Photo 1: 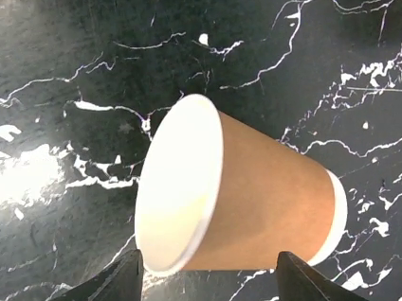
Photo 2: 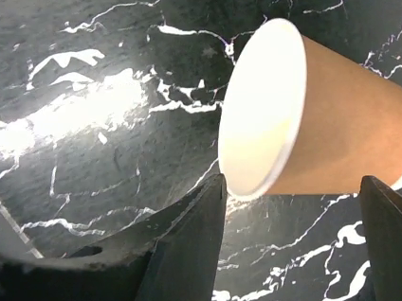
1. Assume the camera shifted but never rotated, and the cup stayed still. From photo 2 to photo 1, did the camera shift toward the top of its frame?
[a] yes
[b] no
a
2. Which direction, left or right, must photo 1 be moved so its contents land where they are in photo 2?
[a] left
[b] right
b
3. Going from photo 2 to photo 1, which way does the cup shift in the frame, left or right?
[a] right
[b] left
b
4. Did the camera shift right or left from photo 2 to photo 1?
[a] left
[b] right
b
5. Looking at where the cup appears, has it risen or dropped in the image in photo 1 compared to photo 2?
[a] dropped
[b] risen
a
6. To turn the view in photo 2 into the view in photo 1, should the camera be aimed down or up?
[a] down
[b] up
b
